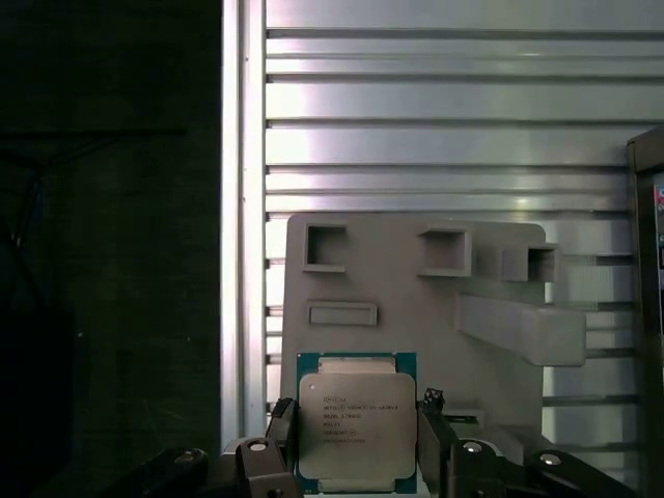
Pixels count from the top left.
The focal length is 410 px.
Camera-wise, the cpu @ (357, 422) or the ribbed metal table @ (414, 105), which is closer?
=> cpu
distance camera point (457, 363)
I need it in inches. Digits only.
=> 13.4
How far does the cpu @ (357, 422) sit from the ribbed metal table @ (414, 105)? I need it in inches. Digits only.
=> 11.3
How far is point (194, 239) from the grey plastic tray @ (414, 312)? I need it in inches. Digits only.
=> 37.8
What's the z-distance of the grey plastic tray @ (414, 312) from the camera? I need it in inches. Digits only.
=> 13.4
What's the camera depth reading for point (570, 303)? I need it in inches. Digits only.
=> 13.8
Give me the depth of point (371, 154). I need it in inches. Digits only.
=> 13.9
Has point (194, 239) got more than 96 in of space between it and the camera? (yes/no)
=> no
